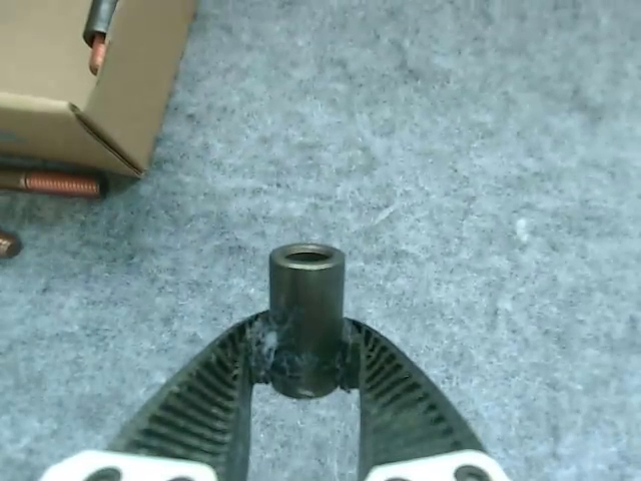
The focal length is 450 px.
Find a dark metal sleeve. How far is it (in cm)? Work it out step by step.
Location: (305, 271)
Edge pixels: (270, 321), (343, 321)
Size in the image = 343 − 270 = 73 px
Actual size ≈ 1.8 cm
Depth = focal length × actual size ÷ size in the image = 450 × 1.8 ÷ 73 = 11.1 cm
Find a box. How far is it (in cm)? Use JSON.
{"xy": [63, 114], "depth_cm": 13.8}
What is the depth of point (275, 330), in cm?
11.0
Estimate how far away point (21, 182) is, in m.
0.182
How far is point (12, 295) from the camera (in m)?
0.176
